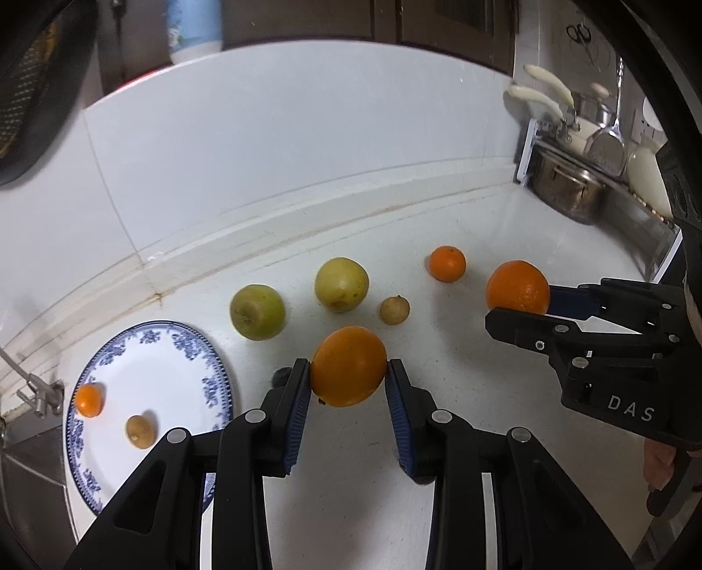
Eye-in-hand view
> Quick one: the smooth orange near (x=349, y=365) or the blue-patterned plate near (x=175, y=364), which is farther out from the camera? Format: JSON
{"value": "blue-patterned plate"}
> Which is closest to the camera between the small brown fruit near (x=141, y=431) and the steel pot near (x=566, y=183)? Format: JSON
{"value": "small brown fruit"}
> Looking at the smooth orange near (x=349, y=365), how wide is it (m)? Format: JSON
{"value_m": 0.032}
